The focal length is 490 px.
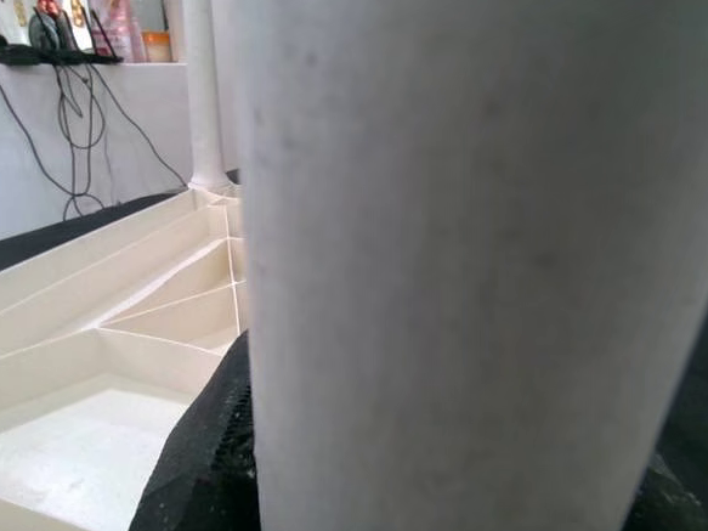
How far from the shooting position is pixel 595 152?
4.5 centimetres

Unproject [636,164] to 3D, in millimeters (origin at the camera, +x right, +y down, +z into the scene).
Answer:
(26, -9, 46)

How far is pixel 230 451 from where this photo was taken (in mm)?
63

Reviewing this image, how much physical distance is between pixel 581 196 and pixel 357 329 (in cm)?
2.6

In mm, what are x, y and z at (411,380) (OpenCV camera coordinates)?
(6, 13, 54)

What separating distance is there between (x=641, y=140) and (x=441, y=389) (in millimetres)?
31

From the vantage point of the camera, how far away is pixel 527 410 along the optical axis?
0.06 metres

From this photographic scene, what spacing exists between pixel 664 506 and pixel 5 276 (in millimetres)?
413

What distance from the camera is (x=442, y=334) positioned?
5.2cm

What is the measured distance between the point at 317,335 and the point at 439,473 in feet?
0.07

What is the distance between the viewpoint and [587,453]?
59 millimetres

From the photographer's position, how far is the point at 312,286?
2.05 inches

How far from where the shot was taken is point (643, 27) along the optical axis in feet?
0.14

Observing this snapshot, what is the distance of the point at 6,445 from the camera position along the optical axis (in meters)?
0.26

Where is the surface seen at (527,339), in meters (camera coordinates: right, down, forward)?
(0.018, 0.008, 0.052)

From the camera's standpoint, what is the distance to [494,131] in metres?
0.04

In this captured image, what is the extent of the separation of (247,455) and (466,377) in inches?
1.18
